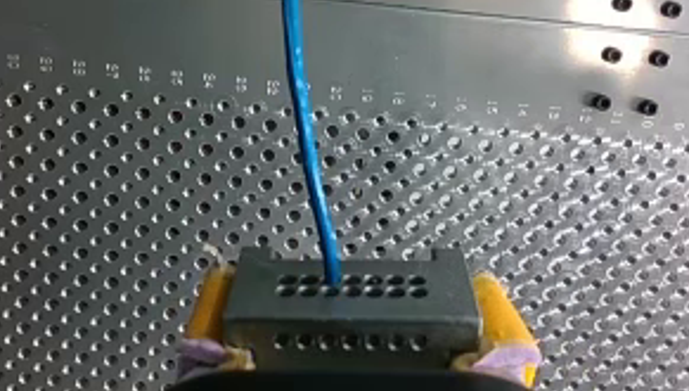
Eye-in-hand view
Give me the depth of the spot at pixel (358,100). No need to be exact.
0.45 metres
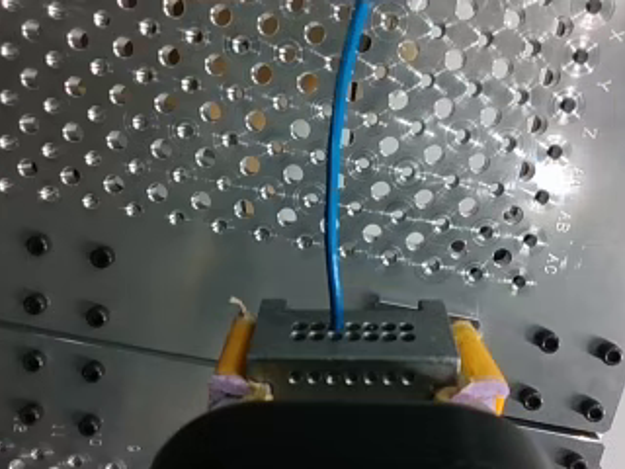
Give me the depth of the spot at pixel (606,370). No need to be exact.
0.27 metres
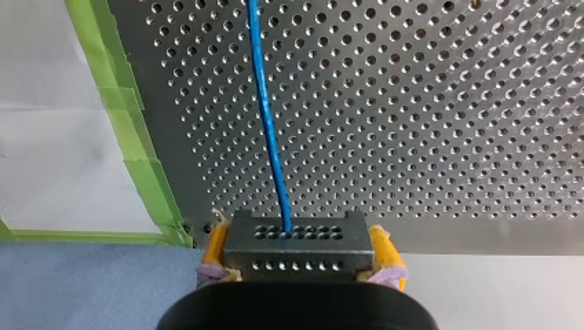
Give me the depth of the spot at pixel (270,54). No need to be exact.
0.37 metres
